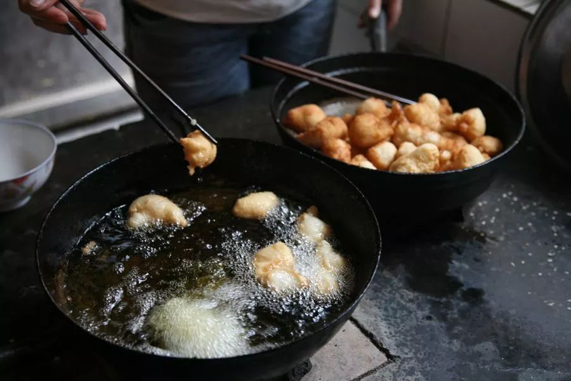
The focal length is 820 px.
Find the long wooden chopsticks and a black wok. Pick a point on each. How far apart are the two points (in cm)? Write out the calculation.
Long wooden chopsticks: at (325, 80), depth ≈ 115.6 cm
Black wok: at (410, 87), depth ≈ 123.0 cm
Offset across the image ≈ 13.0 cm
Depth offset = 123.0 − 115.6 = 7.4 cm
Distance = √(offset across the image² + depth offset²) = √(13.0² + 7.4²) = 15.0 cm
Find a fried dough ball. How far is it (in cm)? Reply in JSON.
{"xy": [197, 329], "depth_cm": 81.6}
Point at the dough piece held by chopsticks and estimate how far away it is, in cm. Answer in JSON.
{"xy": [198, 151], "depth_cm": 94.1}
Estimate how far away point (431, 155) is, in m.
1.02
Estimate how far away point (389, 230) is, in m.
1.07
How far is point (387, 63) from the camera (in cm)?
123.5
